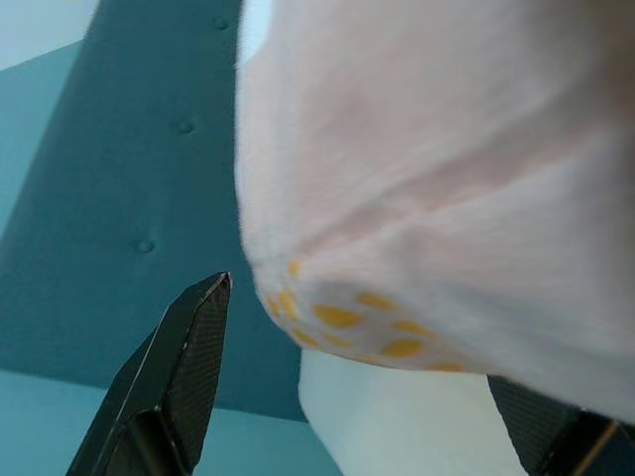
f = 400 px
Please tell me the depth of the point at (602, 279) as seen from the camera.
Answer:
8.6 cm
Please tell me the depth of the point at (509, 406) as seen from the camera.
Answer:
8.9 cm
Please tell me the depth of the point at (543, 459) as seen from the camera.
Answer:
7.5 cm
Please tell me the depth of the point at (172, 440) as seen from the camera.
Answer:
7.2 cm
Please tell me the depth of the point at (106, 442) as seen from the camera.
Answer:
6.3 cm
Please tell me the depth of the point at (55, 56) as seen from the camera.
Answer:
82.1 cm
